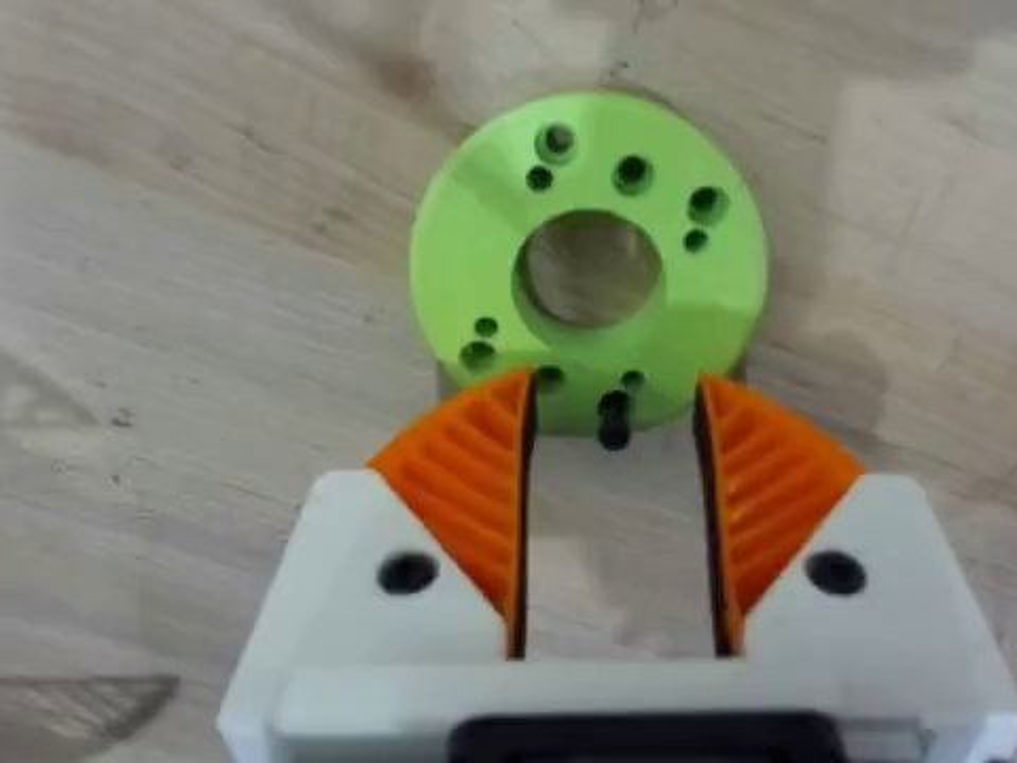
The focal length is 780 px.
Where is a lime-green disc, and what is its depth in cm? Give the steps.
Pixel: (581, 151)
Endpoints: (412, 263), (765, 263)
Size in pixels = 765 - 412 = 353 px
True size ≈ 8.5 cm
Distance from the camera = focal length × true size / size in pixels = 780 × 8.5 / 353 = 18.8 cm
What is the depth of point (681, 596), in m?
0.255
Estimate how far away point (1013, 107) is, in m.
0.191
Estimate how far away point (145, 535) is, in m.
0.244
